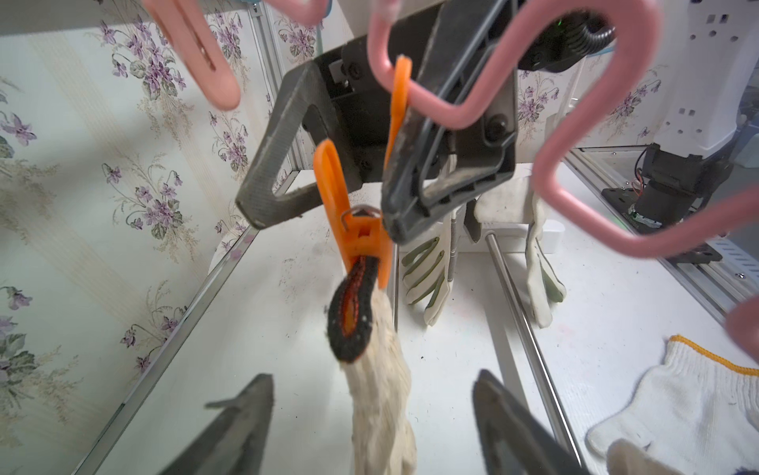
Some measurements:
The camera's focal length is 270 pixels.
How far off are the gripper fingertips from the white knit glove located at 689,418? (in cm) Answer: 36.2
